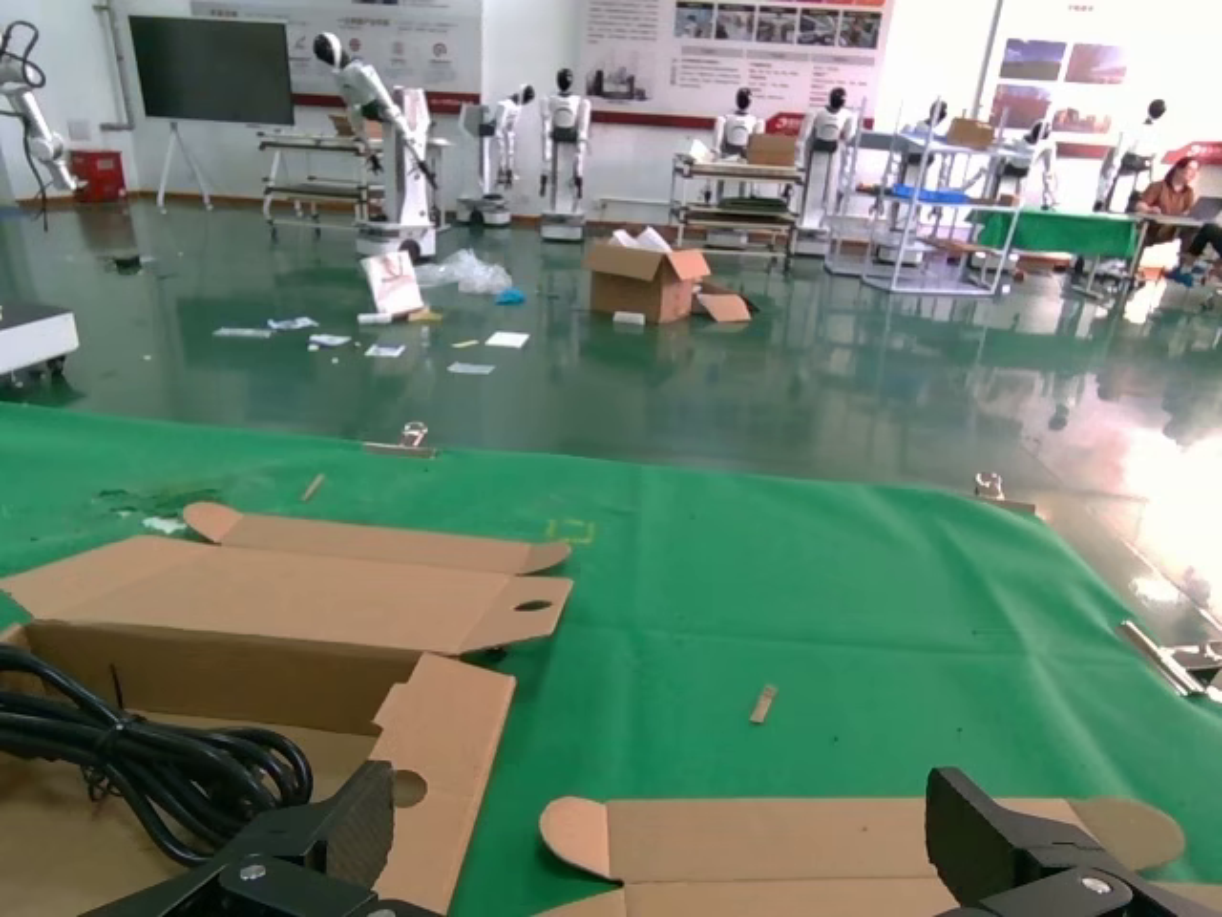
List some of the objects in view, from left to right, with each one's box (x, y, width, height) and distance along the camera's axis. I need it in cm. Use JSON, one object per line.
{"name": "black cable", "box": [0, 648, 313, 217], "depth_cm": 32.4}
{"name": "open cardboard box", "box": [0, 504, 571, 413], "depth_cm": 39.9}
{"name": "flat cardboard piece", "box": [0, 657, 514, 260], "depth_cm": 32.6}
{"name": "flat cardboard piece", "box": [0, 504, 571, 151], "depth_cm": 50.5}
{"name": "red plastic crate", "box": [69, 151, 57, 52], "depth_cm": 561.3}
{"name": "black display screen", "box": [130, 15, 164, 109], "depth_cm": 543.5}
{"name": "humanoid robot", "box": [313, 32, 122, 228], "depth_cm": 505.2}
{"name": "clear plastic bag", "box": [416, 250, 96, 44], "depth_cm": 480.1}
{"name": "humanoid robot", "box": [456, 84, 79, 143], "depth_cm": 590.0}
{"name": "humanoid robot", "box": [540, 69, 52, 174], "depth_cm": 582.0}
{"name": "open cardboard box", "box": [540, 797, 644, 120], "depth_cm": 34.7}
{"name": "open cardboard box", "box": [584, 241, 126, 84], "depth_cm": 402.7}
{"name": "flat cardboard piece", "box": [697, 294, 53, 29], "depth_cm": 434.8}
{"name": "flat cardboard piece", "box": [747, 134, 49, 32], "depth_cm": 538.6}
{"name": "humanoid robot", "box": [796, 88, 61, 166], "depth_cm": 514.9}
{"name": "humanoid robot", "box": [962, 120, 96, 90], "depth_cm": 469.1}
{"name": "humanoid robot", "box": [1094, 99, 73, 113], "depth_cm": 471.4}

